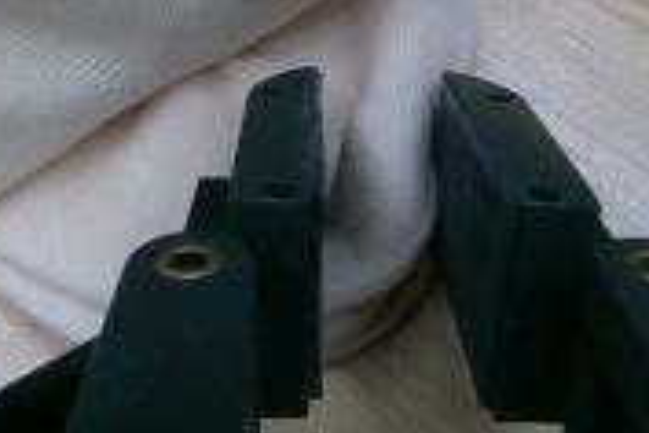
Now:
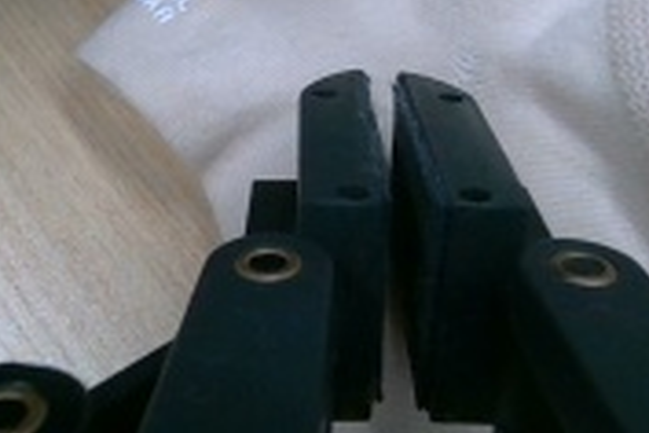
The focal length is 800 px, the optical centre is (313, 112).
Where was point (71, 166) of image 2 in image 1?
out of view
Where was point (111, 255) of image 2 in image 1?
out of view
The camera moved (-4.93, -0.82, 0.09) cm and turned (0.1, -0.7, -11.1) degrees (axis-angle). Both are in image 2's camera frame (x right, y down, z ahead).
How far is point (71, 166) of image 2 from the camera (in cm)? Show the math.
In image 1: out of view, so can't triangulate
Depth by eye ≈ 12.2 cm
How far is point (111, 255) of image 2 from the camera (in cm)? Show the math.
In image 1: out of view, so can't triangulate
Depth by eye ≈ 11.5 cm
